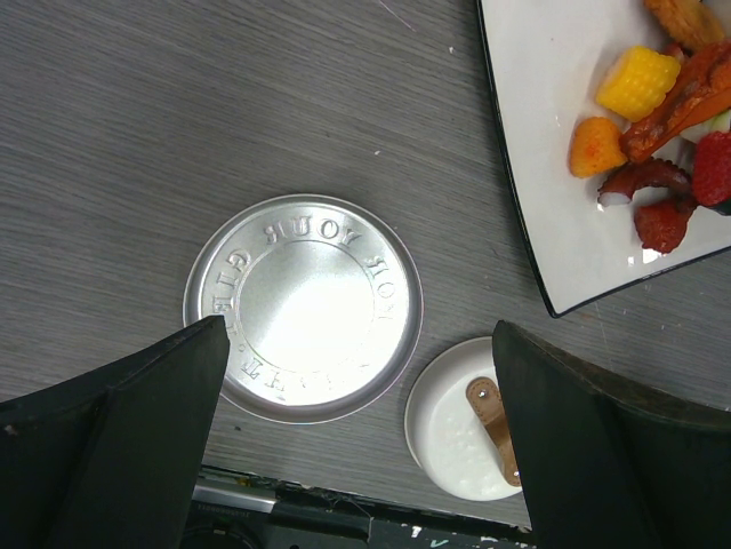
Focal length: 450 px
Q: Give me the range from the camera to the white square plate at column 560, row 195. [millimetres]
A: 270 mm
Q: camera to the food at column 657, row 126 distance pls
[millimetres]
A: 240 mm
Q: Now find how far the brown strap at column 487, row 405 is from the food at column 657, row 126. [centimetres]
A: 18.4 cm
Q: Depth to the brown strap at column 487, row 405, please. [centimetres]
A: 27.3 cm
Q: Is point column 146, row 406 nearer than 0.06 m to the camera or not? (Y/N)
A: N
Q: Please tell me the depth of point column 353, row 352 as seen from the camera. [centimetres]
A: 28.1 cm
